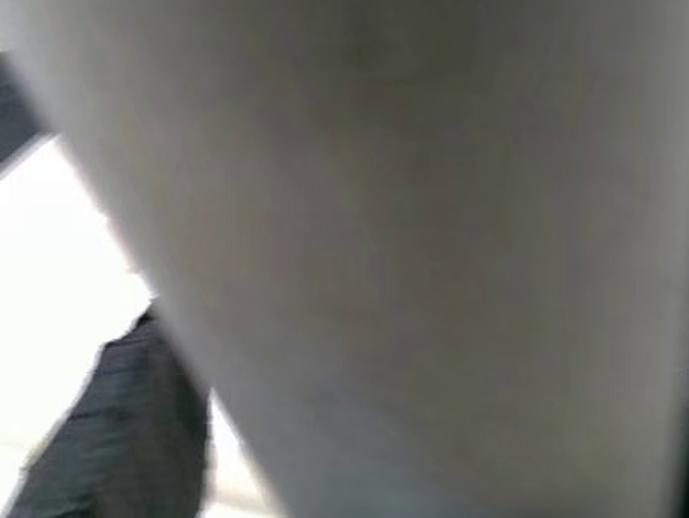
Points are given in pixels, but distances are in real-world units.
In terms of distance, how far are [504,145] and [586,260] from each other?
13mm

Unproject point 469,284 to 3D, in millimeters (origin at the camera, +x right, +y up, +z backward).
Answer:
(9, -2, -46)

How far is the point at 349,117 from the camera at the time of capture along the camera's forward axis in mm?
38

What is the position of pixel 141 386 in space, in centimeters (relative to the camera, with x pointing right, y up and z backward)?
(-2.3, -1.4, -6.9)

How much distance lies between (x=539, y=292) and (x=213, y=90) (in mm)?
29

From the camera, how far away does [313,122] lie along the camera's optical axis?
0.126 feet

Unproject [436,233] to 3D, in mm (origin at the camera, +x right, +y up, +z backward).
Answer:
(6, 2, -43)

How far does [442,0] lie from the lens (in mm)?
35

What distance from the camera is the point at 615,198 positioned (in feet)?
0.151

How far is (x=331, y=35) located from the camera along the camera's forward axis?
0.118 feet

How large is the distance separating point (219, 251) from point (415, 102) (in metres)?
0.019

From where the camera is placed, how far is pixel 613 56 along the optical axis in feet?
0.131

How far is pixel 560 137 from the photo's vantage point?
42 mm

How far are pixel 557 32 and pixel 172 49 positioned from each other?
2.4 cm

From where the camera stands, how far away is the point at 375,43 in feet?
0.119

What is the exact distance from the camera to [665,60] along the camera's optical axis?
0.139 ft
